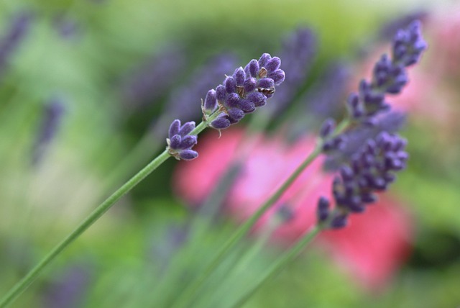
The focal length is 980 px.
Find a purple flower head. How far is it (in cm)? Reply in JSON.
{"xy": [387, 74], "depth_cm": 33.1}
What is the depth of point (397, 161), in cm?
32.1
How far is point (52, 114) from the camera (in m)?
0.427
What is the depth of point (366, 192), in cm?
33.5
